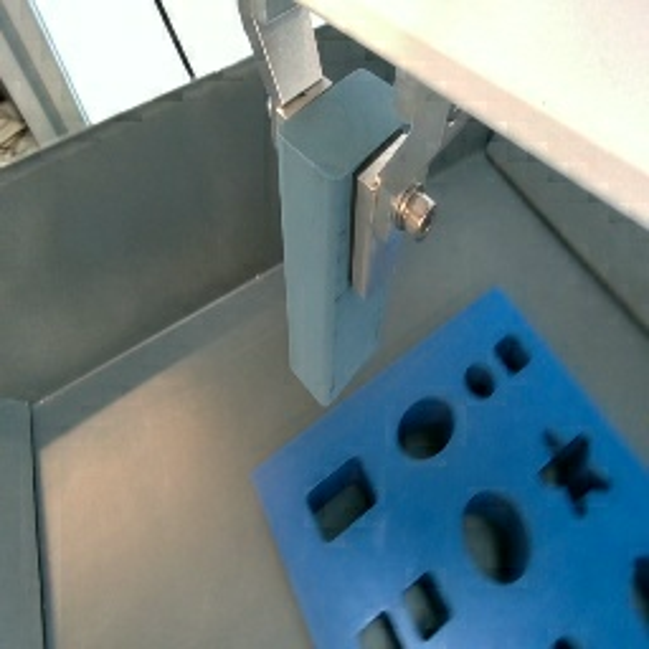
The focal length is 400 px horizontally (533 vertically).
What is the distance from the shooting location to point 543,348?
301 millimetres

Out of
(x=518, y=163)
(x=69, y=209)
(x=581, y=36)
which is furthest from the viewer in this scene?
(x=518, y=163)

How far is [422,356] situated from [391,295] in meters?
0.094

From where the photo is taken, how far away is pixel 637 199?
6.0cm

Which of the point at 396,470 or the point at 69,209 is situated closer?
the point at 396,470

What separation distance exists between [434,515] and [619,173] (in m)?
0.227

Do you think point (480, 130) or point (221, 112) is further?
point (480, 130)

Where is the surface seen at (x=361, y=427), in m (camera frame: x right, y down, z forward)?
(0.032, 0.055, 0.284)

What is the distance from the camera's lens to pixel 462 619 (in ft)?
0.760

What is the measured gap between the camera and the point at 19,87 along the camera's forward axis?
29.7 centimetres

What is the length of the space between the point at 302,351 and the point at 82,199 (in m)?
0.240

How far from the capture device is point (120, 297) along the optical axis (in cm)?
35.6

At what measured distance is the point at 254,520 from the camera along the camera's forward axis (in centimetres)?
30.9

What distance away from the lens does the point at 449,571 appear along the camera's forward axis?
0.795ft

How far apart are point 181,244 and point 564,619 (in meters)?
0.350

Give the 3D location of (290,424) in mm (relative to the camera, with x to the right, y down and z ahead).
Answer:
(-23, 65, 340)

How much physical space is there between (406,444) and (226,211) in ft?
0.727

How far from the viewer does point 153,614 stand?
0.936 ft

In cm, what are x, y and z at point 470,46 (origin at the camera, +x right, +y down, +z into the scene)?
(2.7, -3.7, 6.9)

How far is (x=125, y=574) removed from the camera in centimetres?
29.8

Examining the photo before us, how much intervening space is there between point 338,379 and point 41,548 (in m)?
0.284

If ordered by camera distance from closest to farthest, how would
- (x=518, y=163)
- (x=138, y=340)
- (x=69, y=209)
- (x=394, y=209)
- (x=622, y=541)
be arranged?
(x=394, y=209) → (x=622, y=541) → (x=69, y=209) → (x=138, y=340) → (x=518, y=163)

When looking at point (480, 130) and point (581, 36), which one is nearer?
point (581, 36)
